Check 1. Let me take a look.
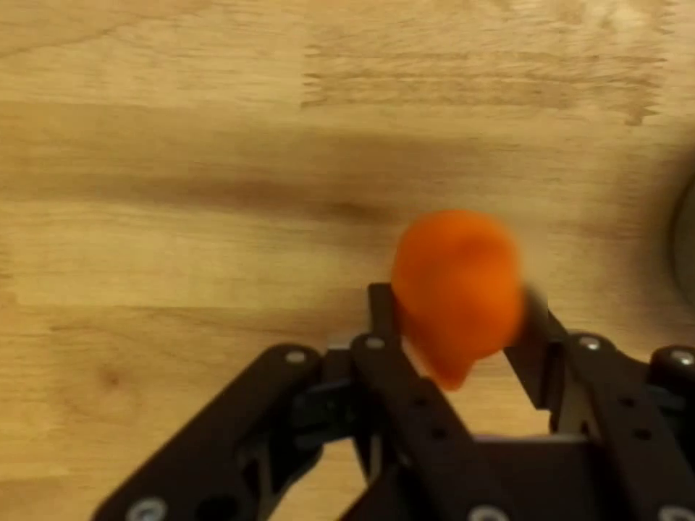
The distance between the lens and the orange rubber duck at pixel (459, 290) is 6 inches.
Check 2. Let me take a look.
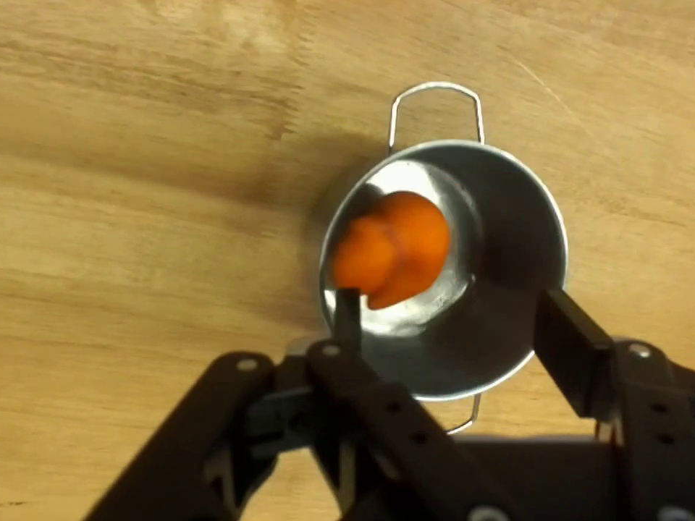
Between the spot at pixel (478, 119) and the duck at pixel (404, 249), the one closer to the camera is the duck at pixel (404, 249).
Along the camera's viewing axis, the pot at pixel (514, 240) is 9 inches out.
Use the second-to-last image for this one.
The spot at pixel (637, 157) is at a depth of 8 inches.
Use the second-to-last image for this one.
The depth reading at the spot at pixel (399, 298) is 6 inches.
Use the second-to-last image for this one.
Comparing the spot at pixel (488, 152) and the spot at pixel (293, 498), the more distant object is the spot at pixel (293, 498).
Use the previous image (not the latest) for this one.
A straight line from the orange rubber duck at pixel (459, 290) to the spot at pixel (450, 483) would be 3 inches long.
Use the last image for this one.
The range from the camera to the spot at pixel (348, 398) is 4 inches.
